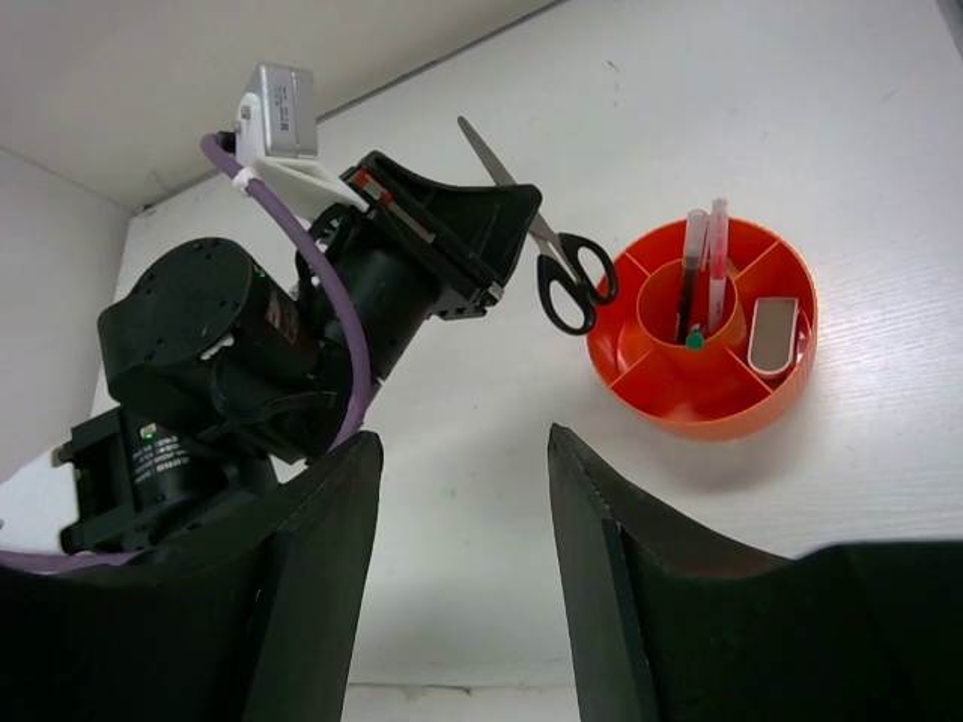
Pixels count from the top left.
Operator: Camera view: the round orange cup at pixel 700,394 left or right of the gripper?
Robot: right
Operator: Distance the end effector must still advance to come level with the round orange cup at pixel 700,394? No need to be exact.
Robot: 183 millimeters
